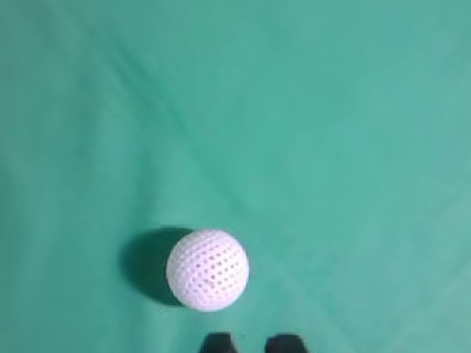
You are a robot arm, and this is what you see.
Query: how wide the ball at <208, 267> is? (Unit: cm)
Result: around 4.2 centimetres
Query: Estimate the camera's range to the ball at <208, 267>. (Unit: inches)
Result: around 13.4 inches
